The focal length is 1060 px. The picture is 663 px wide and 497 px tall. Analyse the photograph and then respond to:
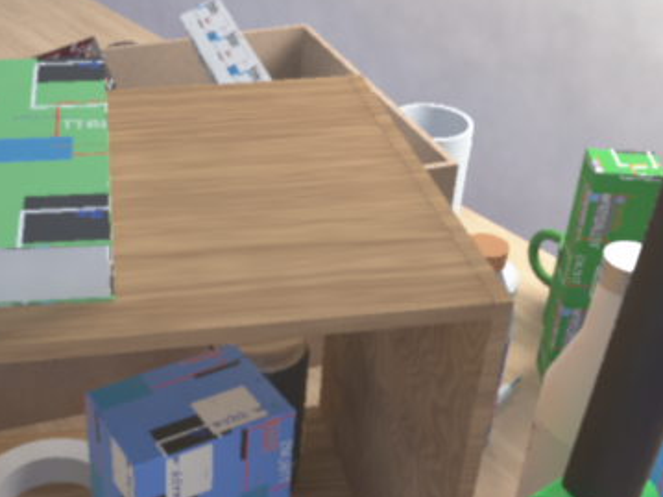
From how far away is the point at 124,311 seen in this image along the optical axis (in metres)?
0.447

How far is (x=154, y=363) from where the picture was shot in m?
0.797

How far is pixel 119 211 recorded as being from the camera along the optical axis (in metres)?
0.516

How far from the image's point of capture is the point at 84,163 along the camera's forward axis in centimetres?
49.4

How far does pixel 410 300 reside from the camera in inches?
18.50

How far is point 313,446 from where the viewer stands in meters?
0.775

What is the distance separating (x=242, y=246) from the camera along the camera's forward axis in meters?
0.497

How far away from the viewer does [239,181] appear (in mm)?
549

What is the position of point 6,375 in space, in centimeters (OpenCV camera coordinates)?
(-23.6, 9.2, 74.8)

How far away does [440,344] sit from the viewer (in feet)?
1.780
